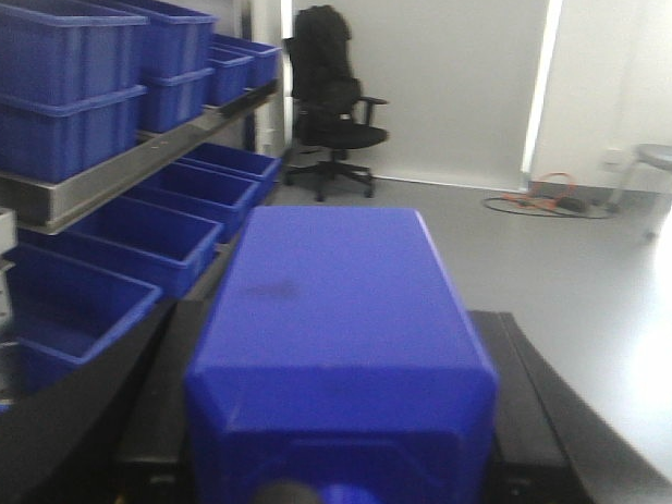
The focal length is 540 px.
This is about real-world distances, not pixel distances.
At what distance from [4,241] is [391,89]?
9.362 feet

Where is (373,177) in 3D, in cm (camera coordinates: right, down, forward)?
(22.3, -44.9, 327.4)

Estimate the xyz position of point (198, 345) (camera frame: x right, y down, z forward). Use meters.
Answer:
(-0.020, 0.014, 0.080)

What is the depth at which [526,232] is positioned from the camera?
108.99 inches

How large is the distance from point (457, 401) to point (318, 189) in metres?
3.02

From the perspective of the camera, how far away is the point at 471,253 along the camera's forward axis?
249.8cm

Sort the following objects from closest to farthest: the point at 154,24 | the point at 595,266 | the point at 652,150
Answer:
1. the point at 154,24
2. the point at 595,266
3. the point at 652,150

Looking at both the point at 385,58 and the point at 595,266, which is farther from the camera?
the point at 385,58

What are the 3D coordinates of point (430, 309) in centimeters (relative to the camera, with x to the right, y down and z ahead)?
(1.5, 0.9, 8.9)

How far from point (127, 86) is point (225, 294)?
1.28 m

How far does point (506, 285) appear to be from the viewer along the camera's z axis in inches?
87.41

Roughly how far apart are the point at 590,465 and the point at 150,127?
1.48 m

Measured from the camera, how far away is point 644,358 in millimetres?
1797

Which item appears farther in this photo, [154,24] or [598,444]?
[154,24]

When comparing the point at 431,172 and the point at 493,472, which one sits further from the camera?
the point at 431,172

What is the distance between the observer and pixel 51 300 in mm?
1434

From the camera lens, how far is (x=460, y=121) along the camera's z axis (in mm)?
3308

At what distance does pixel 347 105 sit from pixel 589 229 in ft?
4.71

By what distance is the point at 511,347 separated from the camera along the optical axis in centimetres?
10.2

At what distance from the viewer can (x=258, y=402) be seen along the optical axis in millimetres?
74

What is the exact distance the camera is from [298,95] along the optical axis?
306.0 cm

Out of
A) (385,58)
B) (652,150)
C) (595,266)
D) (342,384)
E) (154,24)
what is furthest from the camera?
(385,58)

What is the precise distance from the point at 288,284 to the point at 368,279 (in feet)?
0.05
